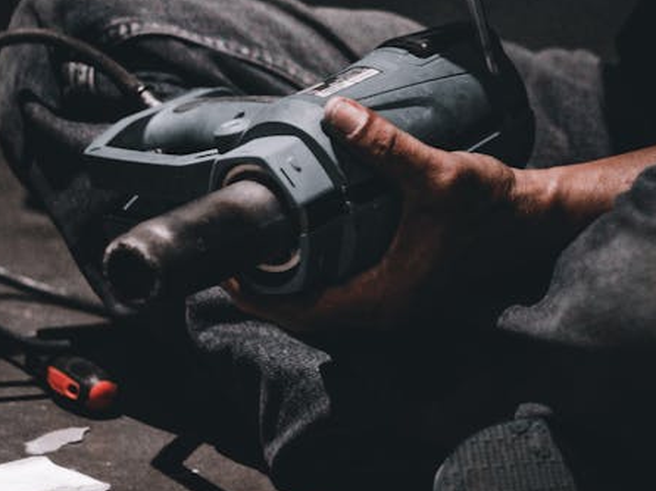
How broad is the metal tool nozzle at pixel x=199, y=243? 0.04 metres
Compute the depth of the metal tool nozzle at pixel x=199, y=243 in camera coordinates. 1.23 metres
